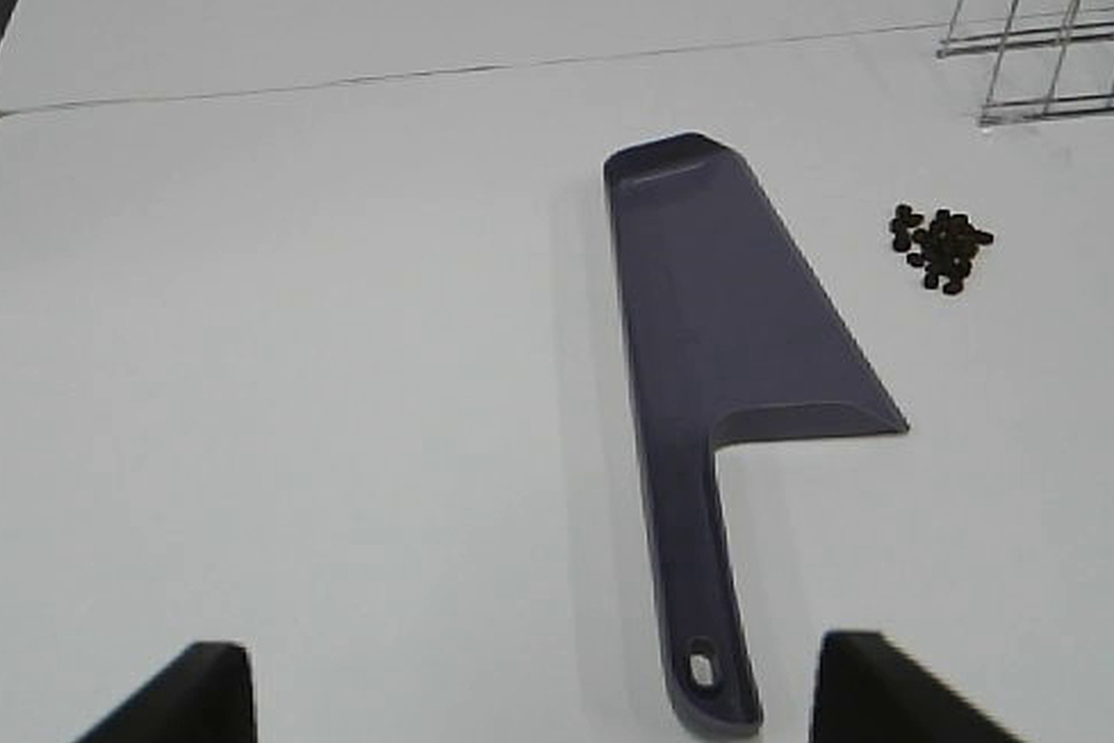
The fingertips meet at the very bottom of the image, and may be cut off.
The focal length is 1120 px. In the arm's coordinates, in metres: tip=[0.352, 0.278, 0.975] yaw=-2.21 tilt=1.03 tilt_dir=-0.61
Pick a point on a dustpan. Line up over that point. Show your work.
Dustpan: pixel (741, 356)
Where the gripper would land: below the picture
Offset right in the picture ~ 0.080 m
Offset up in the picture ~ 0.239 m
Picture right, in the arm's axes = (cos(yaw), sin(yaw)) = (cos(-2.21), sin(-2.21)) = (-0.597, -0.803)
Picture up, in the arm's axes = (-sin(yaw), cos(yaw)) = (0.803, -0.597)
Move = offset right * picture right + offset up * picture up = 0.080 * (-0.597, -0.803) + 0.239 * (0.803, -0.597) = (0.144, -0.207) m
Goal = tip + move = (0.352, 0.278) + (0.144, -0.207) = (0.496, 0.071) m
Distance to move = sqrt(0.144**2 + (-0.207)**2) = 0.252 m
Lined up before the move (within 0.02 m)? 0.252 >= 0.02, so no
